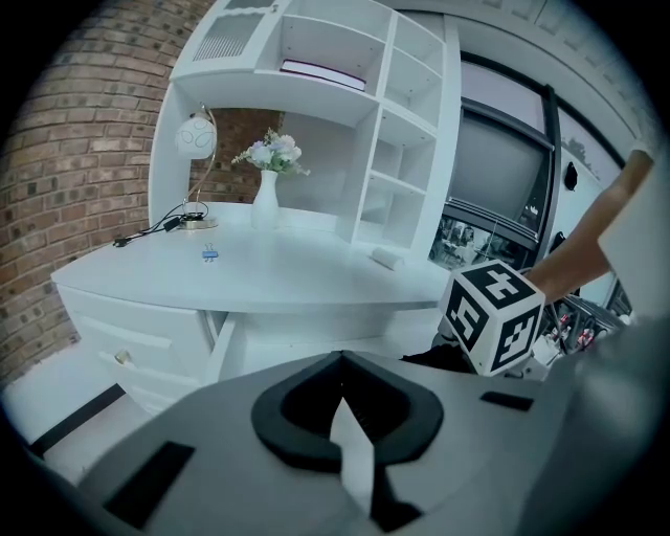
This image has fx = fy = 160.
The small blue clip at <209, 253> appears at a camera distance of 22.4 cm.
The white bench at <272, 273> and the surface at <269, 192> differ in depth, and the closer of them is the white bench at <272, 273>.
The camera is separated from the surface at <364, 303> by 19.3 cm.
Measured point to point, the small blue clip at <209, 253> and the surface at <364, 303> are 26.2 cm apart.
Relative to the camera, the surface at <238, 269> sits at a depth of 20.9 cm.
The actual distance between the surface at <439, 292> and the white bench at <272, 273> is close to 29.8 cm.
